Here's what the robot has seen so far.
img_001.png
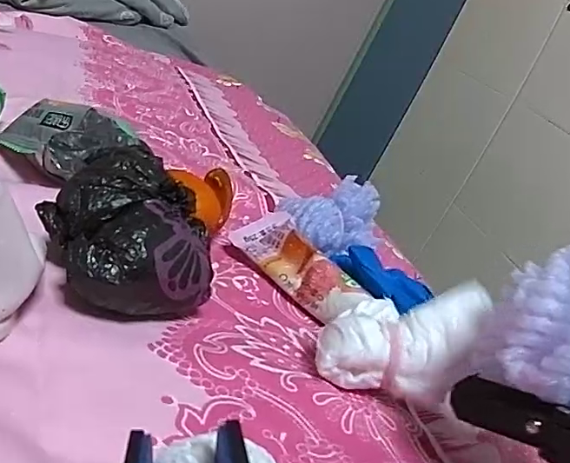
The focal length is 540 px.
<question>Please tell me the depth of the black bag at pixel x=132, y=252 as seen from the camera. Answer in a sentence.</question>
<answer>It's about 190 mm away.</answer>
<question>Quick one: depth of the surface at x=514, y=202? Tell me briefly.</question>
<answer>About 1157 mm.</answer>
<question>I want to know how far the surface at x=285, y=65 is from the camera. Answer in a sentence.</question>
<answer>The depth is 1788 mm.</answer>
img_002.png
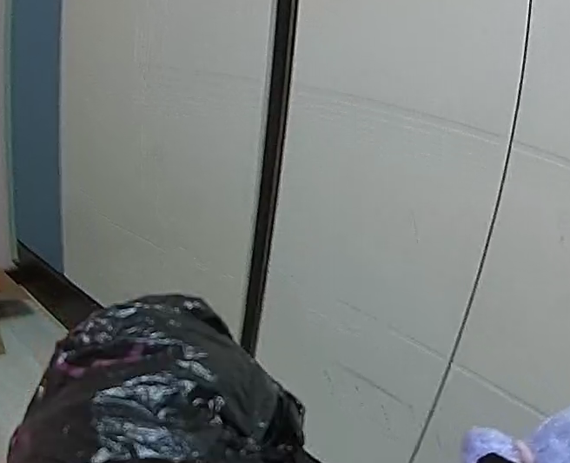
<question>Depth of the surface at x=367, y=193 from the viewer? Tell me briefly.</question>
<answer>Roughly 776 mm from the viewpoint.</answer>
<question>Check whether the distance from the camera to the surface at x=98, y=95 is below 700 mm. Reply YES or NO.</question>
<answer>NO</answer>
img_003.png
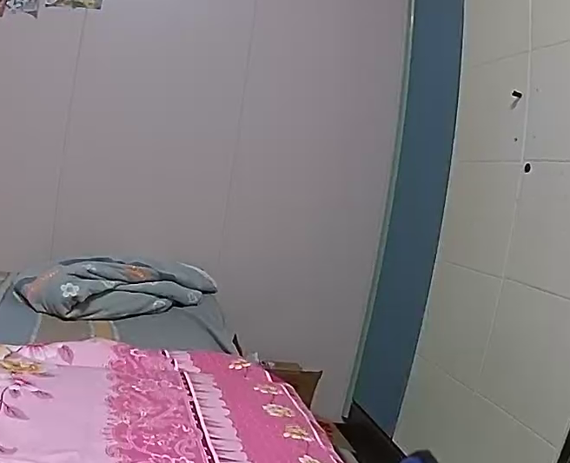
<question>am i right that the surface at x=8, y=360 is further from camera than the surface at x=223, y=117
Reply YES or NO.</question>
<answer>NO</answer>
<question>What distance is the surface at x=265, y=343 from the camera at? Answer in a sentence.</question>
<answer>That's 1965 mm.</answer>
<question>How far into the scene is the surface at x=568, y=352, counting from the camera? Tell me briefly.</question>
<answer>About 1064 mm.</answer>
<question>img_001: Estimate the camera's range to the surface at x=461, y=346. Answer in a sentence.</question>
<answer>It's about 221 mm away.</answer>
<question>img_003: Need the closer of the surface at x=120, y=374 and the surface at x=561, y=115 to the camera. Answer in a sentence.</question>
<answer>I'd say the surface at x=120, y=374.</answer>
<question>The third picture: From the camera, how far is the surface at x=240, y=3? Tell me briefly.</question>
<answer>About 1837 mm from the camera.</answer>
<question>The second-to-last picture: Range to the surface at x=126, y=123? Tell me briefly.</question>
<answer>1126 mm.</answer>
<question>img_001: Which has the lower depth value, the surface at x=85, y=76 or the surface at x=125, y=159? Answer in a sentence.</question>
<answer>The surface at x=125, y=159 is nearer the lens.</answer>
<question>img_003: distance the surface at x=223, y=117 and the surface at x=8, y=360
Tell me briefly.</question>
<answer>1269 mm</answer>
